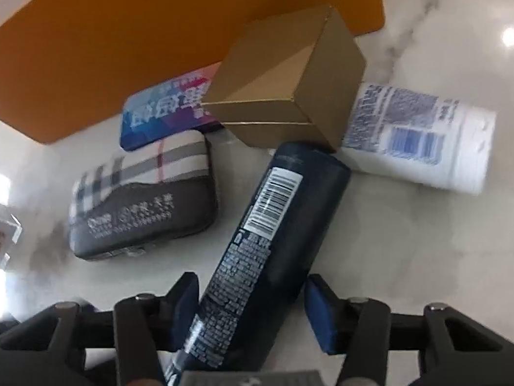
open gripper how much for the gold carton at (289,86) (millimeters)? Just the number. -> 68
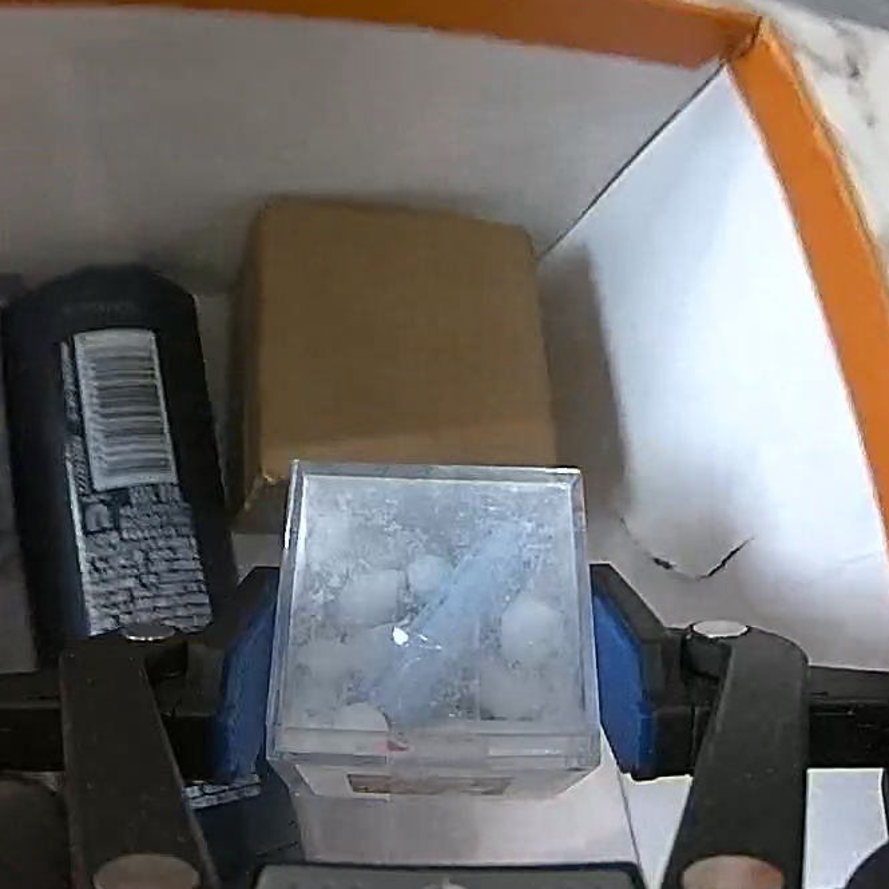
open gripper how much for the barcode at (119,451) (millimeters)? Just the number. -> 16
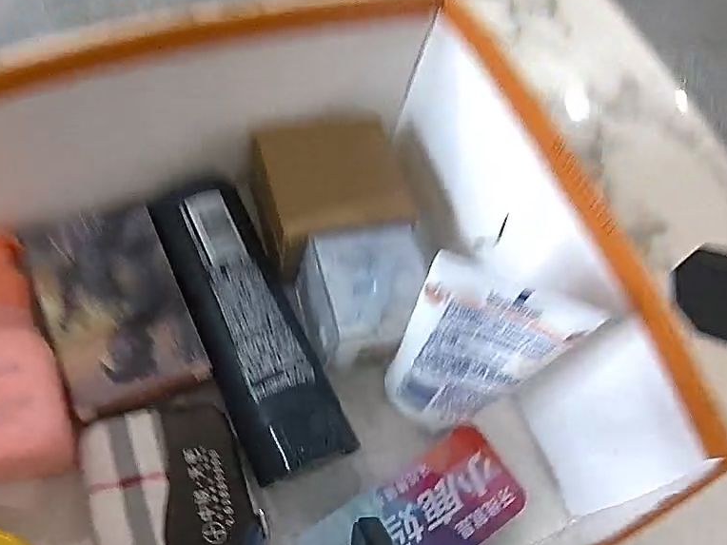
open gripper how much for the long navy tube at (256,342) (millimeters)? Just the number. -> 31
